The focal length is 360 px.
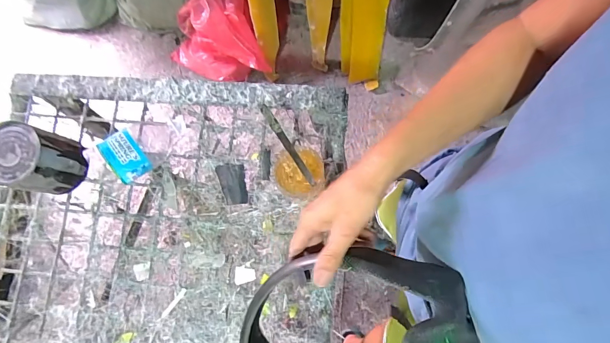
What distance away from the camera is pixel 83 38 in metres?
1.577

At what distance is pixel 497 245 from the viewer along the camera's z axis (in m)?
0.303

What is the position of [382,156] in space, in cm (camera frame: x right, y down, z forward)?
(7.5, -1.5, 35.0)

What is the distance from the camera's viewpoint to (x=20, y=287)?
60.5 cm

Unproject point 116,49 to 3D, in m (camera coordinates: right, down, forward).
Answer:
(-0.824, -0.535, 1.582)

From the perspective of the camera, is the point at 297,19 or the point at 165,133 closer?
the point at 165,133

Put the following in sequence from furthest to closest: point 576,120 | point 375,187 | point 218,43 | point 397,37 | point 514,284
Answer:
point 397,37
point 218,43
point 375,187
point 514,284
point 576,120

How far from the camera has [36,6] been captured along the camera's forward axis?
1.470 metres

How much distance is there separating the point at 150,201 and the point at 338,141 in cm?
33.6

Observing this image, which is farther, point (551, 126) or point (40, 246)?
point (40, 246)

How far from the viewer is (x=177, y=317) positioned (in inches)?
22.72

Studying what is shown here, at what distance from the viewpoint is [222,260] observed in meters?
0.589

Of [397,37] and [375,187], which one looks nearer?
[375,187]

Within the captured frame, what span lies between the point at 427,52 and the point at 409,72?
0.506 feet

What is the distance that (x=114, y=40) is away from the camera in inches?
63.07

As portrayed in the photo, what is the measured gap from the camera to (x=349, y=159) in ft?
4.676

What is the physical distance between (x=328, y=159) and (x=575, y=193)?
0.398 metres

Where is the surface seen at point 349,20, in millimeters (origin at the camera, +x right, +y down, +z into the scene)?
(168, -569, 1362)

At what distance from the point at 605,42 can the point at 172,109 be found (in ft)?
1.946

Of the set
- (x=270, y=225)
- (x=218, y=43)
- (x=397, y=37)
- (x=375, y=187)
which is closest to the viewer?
(x=375, y=187)

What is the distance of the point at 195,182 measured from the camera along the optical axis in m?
0.617

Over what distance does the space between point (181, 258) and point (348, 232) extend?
365mm

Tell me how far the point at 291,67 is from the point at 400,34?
1.553ft
